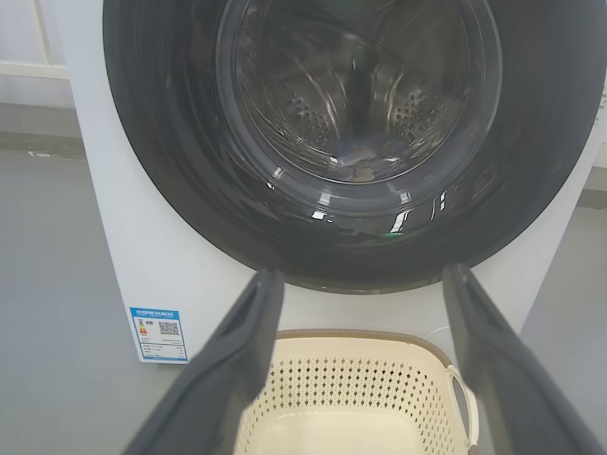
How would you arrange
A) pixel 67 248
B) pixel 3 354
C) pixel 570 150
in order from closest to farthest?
pixel 570 150
pixel 3 354
pixel 67 248

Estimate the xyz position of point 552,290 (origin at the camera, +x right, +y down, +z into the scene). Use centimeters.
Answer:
(57.0, 14.9, 84.9)

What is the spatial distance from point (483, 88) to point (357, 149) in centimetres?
16.2

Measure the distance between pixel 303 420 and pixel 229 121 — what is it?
0.428 metres

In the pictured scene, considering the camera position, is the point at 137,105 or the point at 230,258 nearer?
the point at 137,105

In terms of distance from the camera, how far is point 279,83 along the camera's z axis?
1.504ft

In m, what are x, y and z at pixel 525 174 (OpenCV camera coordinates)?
(0.236, -0.056, 0.395)

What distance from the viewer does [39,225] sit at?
0.957 metres

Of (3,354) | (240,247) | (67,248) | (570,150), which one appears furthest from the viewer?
(67,248)

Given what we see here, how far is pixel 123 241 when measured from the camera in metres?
0.539

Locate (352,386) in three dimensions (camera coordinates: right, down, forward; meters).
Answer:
(0.073, 0.233, 0.593)

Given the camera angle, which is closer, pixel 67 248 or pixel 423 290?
pixel 423 290

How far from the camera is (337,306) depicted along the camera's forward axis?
570mm

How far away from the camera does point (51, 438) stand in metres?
0.583

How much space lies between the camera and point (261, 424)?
0.582 metres

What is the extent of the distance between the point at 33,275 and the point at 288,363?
0.560m

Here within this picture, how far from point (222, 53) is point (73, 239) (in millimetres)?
669

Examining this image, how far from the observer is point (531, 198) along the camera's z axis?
0.404 metres

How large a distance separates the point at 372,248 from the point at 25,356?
578 mm

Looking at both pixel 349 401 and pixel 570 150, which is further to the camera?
pixel 349 401

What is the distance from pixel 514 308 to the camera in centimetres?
55.2

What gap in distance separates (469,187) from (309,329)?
28.9 cm

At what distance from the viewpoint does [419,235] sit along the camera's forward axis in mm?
460
